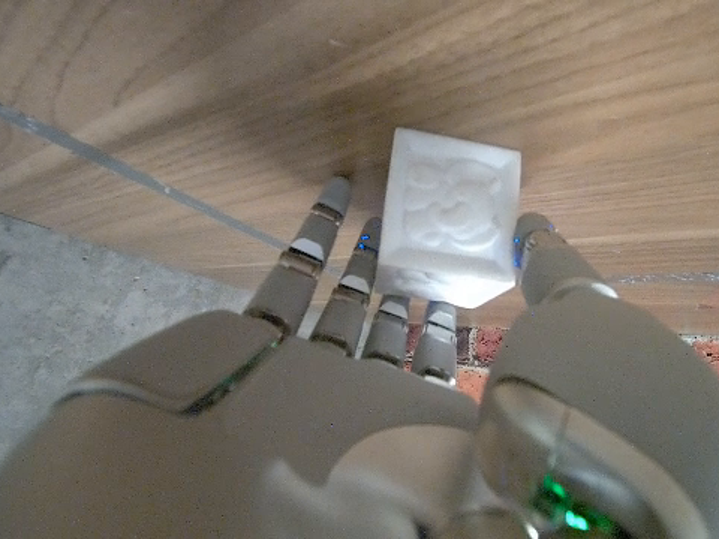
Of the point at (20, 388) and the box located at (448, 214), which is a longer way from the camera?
The point at (20, 388)
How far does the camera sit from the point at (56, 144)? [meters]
0.203 m
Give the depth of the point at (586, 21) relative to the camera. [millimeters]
81 mm
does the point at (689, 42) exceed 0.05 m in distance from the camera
Yes
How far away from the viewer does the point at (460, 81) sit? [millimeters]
107 mm
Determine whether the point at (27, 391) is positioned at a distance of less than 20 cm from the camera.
No
